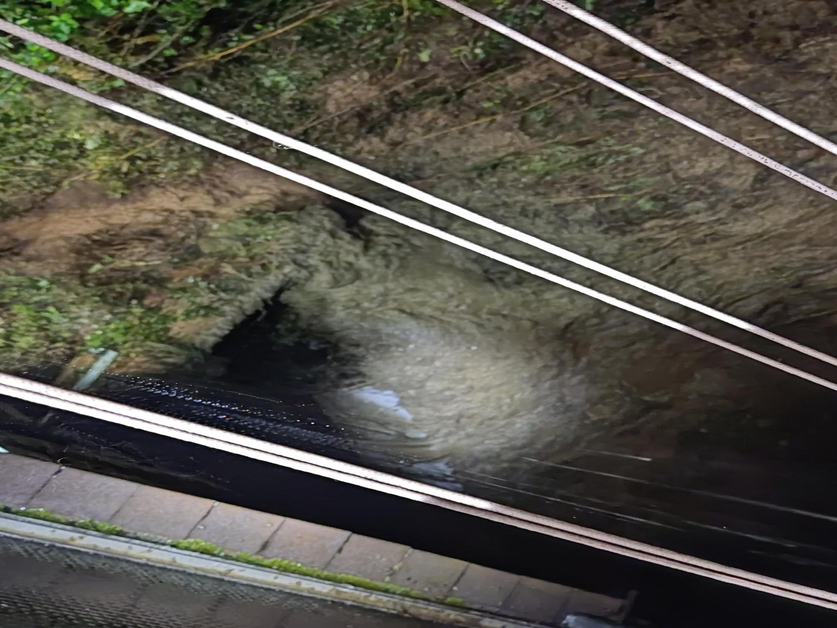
How much larger is the depth of the paving stone at (x=83, y=495) than that of the point at (x=209, y=49)? I need it in feet.
1.8 feet
Looking at this photo, what's the depth of the point at (x=521, y=369)? I need it in feet.
4.6 feet
What depth does the camera see the point at (x=190, y=386) at? I need it in feet.
4.6 feet
From the camera, how far is the point at (x=249, y=411)? I need it in feet.
4.8 feet
Can you estimate how far the point at (x=249, y=411) is from the paving stone at (x=83, y=495)? I need it in feet.
1.3 feet
